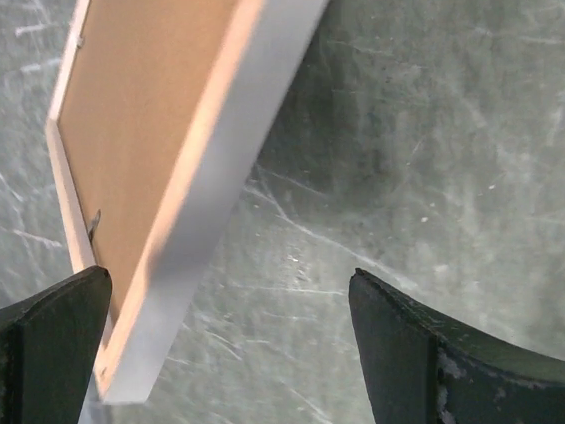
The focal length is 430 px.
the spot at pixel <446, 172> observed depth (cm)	28.7
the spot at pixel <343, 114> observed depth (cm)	30.9
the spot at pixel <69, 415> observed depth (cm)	10.9
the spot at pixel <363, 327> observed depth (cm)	13.1
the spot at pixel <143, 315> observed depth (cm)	16.5
